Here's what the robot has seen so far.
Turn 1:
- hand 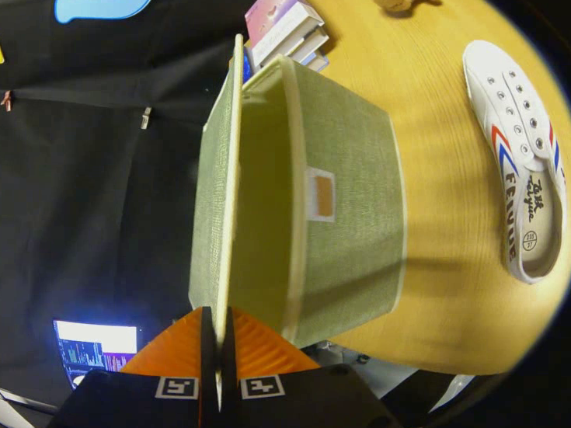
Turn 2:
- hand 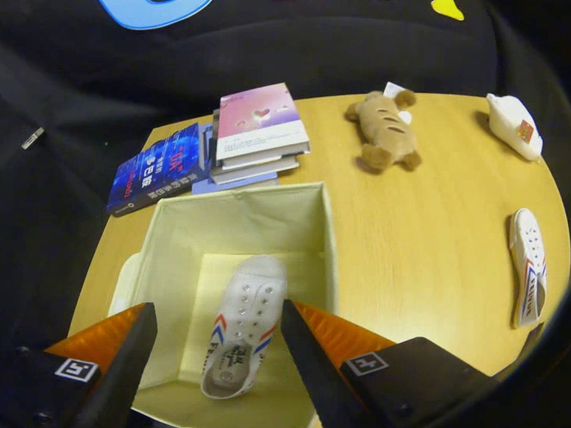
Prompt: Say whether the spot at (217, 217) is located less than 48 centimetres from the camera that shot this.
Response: Yep.

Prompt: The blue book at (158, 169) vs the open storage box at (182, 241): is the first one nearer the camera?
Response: Nope.

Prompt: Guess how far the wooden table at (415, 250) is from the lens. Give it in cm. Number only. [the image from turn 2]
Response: 35.7

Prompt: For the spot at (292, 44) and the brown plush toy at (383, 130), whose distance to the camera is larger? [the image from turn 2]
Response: spot at (292, 44)

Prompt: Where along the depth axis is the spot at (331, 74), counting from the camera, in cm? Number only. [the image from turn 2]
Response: 59.9

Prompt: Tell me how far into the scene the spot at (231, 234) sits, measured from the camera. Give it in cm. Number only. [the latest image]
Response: 33.6

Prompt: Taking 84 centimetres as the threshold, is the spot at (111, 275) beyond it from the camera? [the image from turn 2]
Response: Nope.

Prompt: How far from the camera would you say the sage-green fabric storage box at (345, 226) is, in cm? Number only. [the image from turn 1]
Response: 21.2

